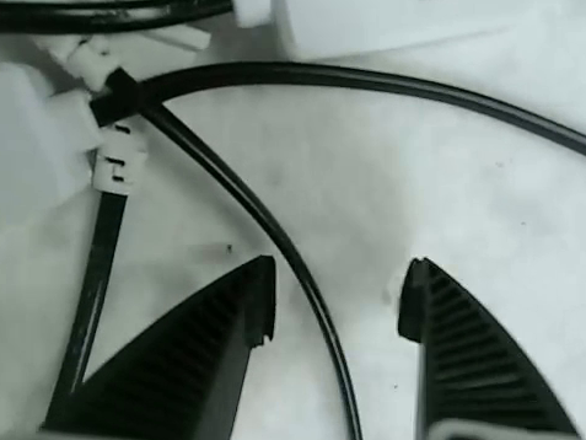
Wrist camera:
please estimate depth for the surface at (x=251, y=181)
Tell me briefly. Answer: It's about 12.6 centimetres away.
Does the surface at (x=256, y=328) fall at a range of less than 5 centimetres from the camera? Answer: no
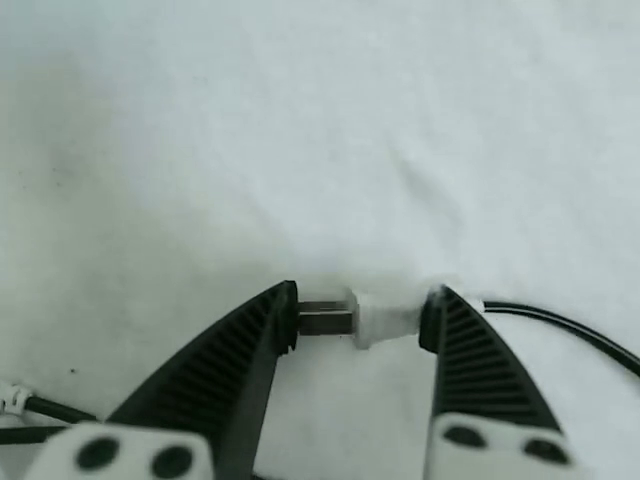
please estimate depth for the surface at (x=283, y=253)
Tell me briefly. Answer: It's about 12.9 centimetres away.
Does the surface at (x=295, y=223) fall at a range of less than 5 centimetres from the camera? Answer: no
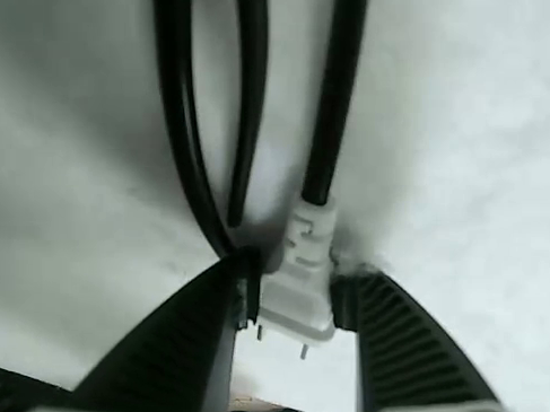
please estimate depth for the surface at (x=269, y=292)
Tell me briefly. Answer: It's about 12.4 centimetres away.
Does the surface at (x=442, y=166) fall at a range of less than 4.6 centimetres from the camera? Answer: no
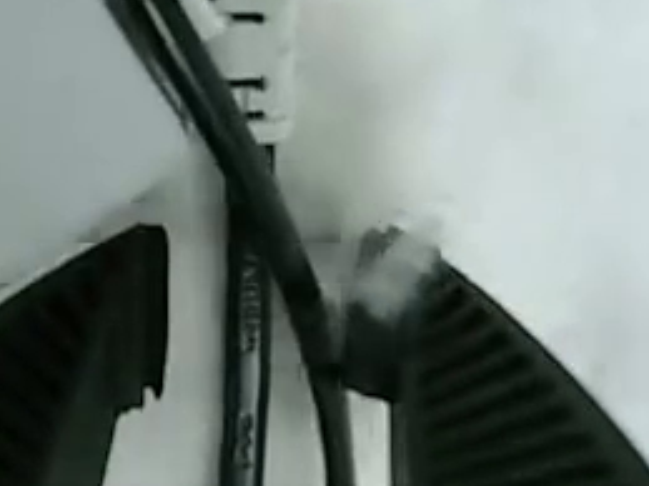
please estimate depth for the surface at (x=522, y=124)
Tell me briefly. Answer: It's about 12.7 centimetres away.
Does the surface at (x=632, y=93) fall at a range of less than 24 centimetres from the camera? Answer: yes
